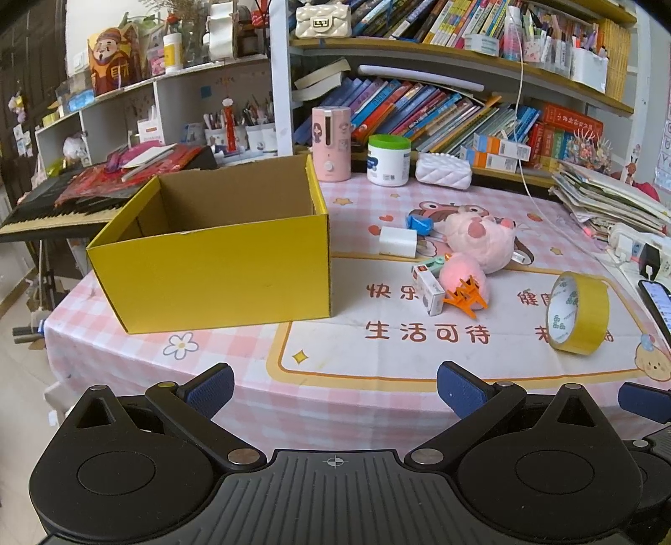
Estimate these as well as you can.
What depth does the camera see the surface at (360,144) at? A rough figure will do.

about 72 centimetres

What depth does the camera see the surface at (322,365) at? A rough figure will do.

about 28 centimetres

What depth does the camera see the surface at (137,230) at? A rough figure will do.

about 33 centimetres

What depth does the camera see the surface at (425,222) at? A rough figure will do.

about 46 centimetres

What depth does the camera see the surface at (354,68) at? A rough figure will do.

about 65 centimetres

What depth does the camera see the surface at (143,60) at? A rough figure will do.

about 66 centimetres

